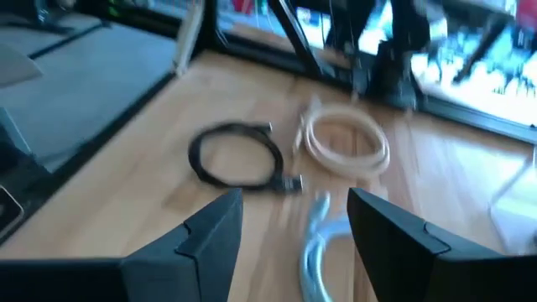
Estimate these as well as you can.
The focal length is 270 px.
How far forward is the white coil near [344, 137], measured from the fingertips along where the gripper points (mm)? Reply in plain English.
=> Along where the gripper points, the separation between its tips and the white coil near [344, 137] is 317 mm.
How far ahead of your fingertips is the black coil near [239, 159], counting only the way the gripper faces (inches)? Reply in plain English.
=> Only counting the approach direction, the black coil near [239, 159] is forward of the fingertip plane by 9.2 in.
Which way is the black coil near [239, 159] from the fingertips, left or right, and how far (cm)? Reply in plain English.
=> The lateral offset of the black coil near [239, 159] from the gripper fingertips is 5.6 cm left.
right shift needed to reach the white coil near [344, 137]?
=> Yep.
